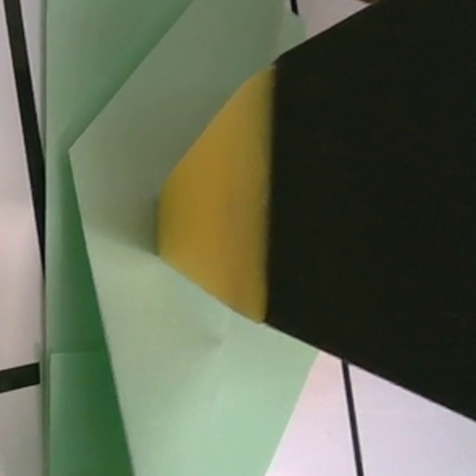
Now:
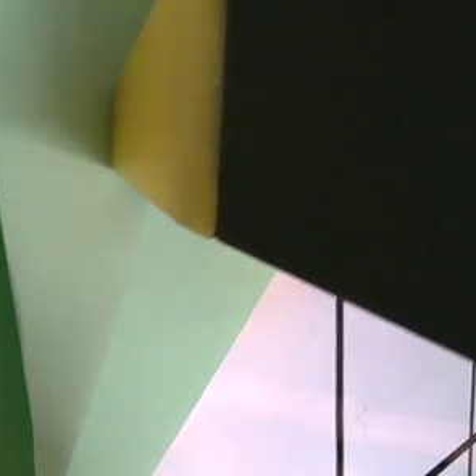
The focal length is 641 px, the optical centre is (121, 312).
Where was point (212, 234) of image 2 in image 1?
moved
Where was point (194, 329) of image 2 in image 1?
[232, 442]
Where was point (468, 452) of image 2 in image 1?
out of view
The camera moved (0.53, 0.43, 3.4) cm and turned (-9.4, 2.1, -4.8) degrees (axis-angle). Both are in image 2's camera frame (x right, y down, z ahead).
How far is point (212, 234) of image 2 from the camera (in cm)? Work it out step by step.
In image 1: it moved, so can't triangulate
Depth ≈ 7.2 cm
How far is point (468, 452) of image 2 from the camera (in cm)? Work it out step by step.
In image 1: out of view, so can't triangulate
Depth ≈ 24.2 cm
